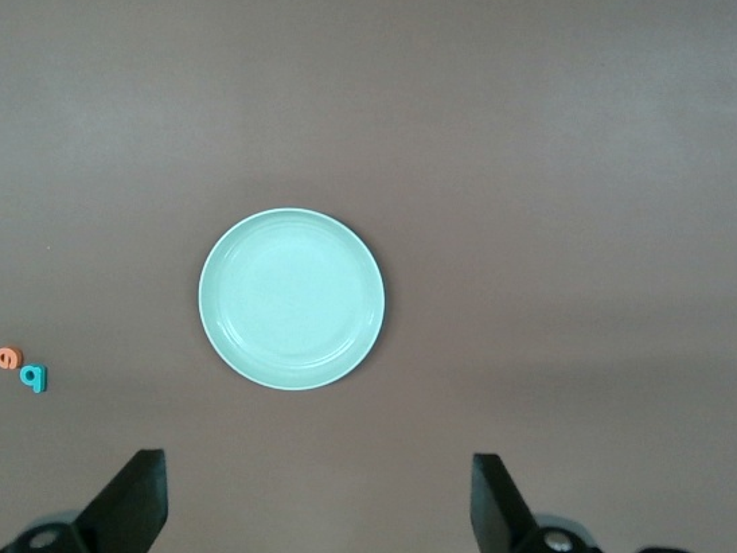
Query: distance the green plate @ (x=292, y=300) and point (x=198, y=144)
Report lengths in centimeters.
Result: 19.6
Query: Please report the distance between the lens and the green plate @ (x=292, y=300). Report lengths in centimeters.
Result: 57.0
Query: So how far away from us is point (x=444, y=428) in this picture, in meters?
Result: 0.597
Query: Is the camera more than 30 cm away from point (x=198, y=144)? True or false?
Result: True
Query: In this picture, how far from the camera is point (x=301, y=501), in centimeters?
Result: 61.5
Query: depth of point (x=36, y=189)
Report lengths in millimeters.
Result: 562
